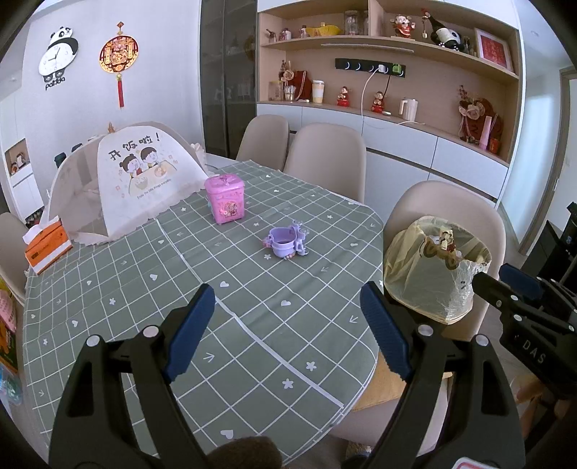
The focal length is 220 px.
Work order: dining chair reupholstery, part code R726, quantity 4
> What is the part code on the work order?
R726
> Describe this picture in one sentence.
Black gripper arms reach toward a dining table with a few items on it, with chairs around it and shelves of ornaments along the far wall.
> How far is the pink tin at (225,198) to the small purple toy cup at (287,244)? Give it in metres.
Approximately 0.174 metres.
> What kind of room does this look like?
A home dining room
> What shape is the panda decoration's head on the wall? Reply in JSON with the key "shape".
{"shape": "round"}
